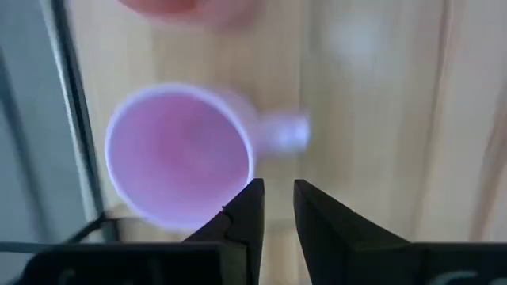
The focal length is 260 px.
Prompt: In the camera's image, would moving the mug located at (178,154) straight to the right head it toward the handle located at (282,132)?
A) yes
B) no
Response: A)

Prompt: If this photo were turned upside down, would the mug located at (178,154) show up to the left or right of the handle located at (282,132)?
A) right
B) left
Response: A)

